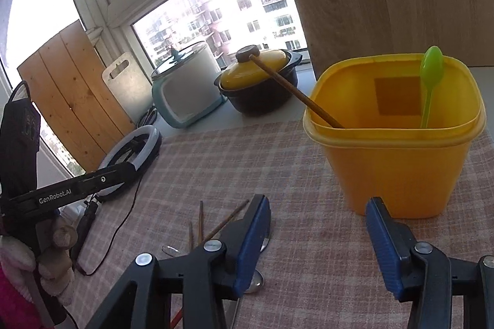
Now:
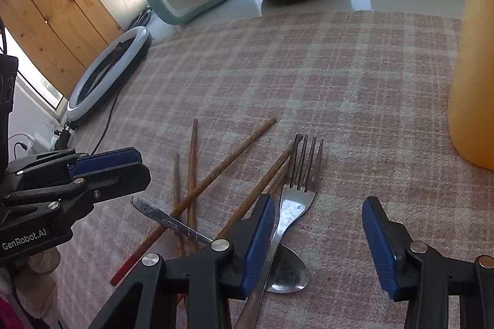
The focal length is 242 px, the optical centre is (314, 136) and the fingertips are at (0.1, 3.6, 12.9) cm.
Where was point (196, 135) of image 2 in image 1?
[202, 210]
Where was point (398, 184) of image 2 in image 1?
[313, 230]
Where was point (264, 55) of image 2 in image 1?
[242, 158]
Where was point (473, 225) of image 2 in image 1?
[361, 251]
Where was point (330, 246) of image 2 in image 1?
[276, 266]
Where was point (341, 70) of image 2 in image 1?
[287, 166]
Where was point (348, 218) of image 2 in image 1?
[286, 251]
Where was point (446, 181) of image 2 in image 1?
[344, 227]
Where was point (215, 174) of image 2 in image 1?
[214, 232]
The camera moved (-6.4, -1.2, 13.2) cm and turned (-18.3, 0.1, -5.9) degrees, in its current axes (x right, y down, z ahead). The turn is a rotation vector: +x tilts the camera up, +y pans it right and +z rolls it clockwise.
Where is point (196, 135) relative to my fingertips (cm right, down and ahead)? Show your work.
In image 1: (202, 210)
Lens distortion: too large to triangulate
Depth ≈ 21.2 cm
Right of the camera ≈ -11.3 cm
Down from the camera ≈ -0.2 cm
From the fingertips = (right, down, depth) - fingertips = (-11.3, -0.2, 21.2) - (0.1, 3.6, 12.9) = (-11.4, -3.8, 8.3) cm
Between the fingers? no
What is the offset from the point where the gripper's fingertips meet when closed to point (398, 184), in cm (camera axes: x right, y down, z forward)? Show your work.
In image 1: (313, 230)
Lens distortion: small
With the camera's turn undone = (313, 230) rotated by (18.3, -0.1, 5.9) degrees = (307, 148)
Disparity in x = 307 - 398 = -91 px
Pixels from centre = 307 - 314 = -7 px
Depth = (focal length × move right - pixels from centre × move ahead) / disparity = (242 × (-6.4) - (-7) × 13.2) / (-91) = (-1548.8 - (-92.4)) / (-91) = -1456.4 / (-91) = 16.0 cm
Right of the camera ≈ 5.8 cm
Down from the camera ≈ 3.3 cm
From the fingertips = (right, down, depth) - fingertips = (5.8, 3.3, 16.0) - (0.1, 3.6, 12.9) = (5.7, -0.3, 3.1) cm
Between the fingers? no
